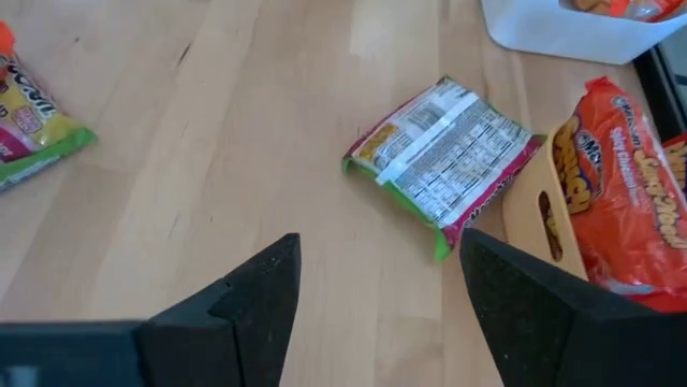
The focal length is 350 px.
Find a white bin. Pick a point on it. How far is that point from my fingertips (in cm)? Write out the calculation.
Where the fingertips would meet: at (376, 252), depth ≈ 10.9 cm
White bin: at (535, 26), depth ≈ 35.2 cm
Forward = object depth - fingertip depth = 35.2 - 10.9 = 24.3 cm
Right of the fingertips ≈ 18.5 cm
Down from the fingertips ≈ -18.8 cm
Straight-line distance = √(forward² + right² + down²) = √(24.3² + 18.5² + (-18.8)²) = 35.9 cm
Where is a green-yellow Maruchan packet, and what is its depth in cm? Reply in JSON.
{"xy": [44, 134], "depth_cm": 22.8}
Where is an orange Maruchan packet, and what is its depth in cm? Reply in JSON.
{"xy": [620, 188], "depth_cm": 18.1}
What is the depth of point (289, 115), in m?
0.300
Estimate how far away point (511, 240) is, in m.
0.271
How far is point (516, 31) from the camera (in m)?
0.361
